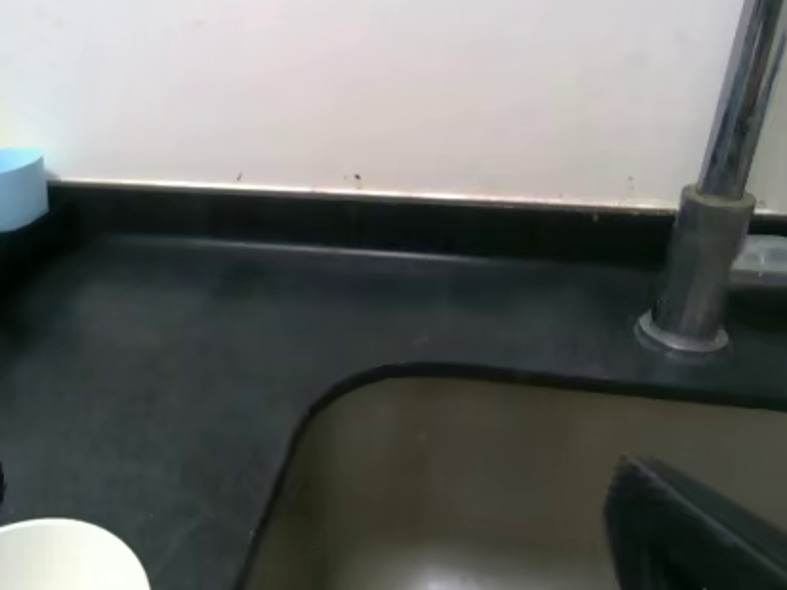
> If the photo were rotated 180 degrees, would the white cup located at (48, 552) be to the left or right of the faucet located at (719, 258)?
Right.
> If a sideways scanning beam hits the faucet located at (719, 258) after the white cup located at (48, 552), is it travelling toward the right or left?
Right.
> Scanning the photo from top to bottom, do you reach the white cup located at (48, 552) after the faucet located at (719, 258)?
Yes.
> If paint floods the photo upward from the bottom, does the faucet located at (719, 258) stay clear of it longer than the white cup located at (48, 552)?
Yes.
